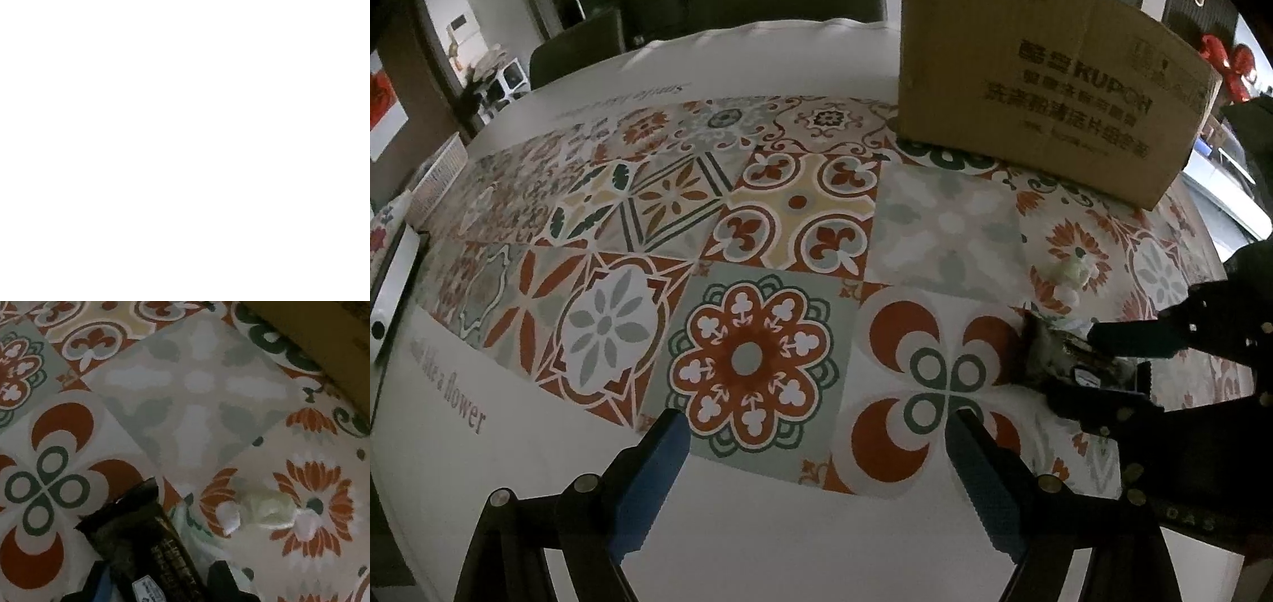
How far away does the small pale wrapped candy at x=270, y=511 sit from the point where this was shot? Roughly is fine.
12 cm
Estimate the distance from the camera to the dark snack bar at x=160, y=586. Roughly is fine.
11 cm
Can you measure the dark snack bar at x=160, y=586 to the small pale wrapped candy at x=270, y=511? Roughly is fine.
6 cm
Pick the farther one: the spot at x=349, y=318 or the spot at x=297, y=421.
the spot at x=297, y=421
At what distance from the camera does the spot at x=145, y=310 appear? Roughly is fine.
18 cm
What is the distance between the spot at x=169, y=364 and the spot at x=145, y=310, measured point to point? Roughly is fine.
5 cm
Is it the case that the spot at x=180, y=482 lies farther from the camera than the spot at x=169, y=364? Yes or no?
no
